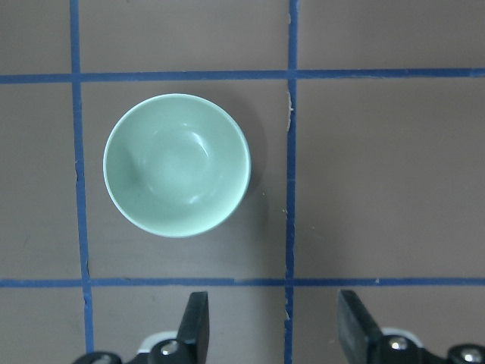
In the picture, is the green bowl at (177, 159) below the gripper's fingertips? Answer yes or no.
No.
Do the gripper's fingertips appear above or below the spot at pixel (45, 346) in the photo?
The gripper's fingertips appear above the spot at pixel (45, 346) in the photo.
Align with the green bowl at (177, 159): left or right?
From what I can see, left.
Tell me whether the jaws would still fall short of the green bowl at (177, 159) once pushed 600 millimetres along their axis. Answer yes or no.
no
